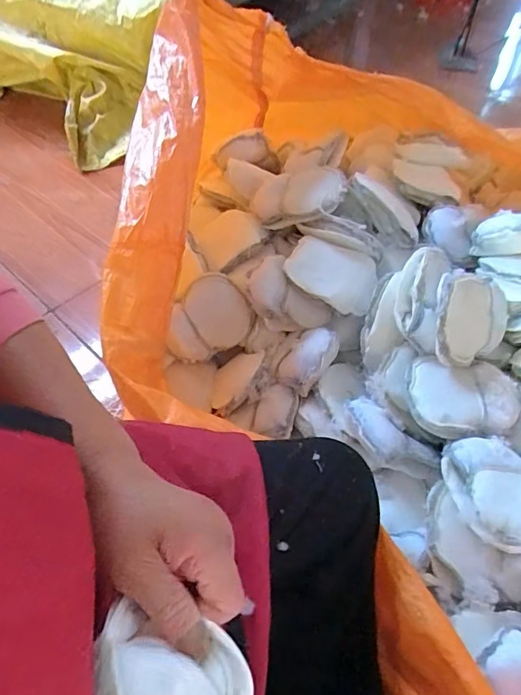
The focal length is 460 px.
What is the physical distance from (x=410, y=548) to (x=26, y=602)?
1.794 feet

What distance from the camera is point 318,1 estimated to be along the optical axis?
196.9cm

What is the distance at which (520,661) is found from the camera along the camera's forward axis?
1.650 ft

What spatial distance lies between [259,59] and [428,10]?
1.607 metres

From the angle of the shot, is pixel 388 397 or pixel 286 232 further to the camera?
pixel 286 232

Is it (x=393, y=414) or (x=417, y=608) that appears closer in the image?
(x=417, y=608)

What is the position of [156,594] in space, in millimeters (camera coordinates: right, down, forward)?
(-55, 130, 242)

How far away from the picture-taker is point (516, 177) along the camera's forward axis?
3.412 ft

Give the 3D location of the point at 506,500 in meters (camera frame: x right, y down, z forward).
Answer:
(0.318, 0.197, 0.596)

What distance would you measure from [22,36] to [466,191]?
51.66 inches

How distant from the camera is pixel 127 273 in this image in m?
0.653

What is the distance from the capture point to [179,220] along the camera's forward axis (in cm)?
72.0

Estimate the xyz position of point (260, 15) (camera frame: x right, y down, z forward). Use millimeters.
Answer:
(0, -554, 770)

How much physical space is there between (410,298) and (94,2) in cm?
134.8

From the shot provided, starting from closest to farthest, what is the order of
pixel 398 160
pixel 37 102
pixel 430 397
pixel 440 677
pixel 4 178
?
pixel 440 677 < pixel 430 397 < pixel 398 160 < pixel 4 178 < pixel 37 102

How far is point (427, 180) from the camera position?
1080 millimetres

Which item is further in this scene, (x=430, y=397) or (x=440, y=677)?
(x=430, y=397)

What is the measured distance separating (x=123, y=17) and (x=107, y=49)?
0.107 meters

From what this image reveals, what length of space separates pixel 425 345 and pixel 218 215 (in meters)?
0.527

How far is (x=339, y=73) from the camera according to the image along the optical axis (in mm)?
861

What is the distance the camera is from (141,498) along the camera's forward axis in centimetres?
27.4

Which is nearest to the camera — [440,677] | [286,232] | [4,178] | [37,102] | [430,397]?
[440,677]

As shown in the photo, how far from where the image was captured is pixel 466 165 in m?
1.001
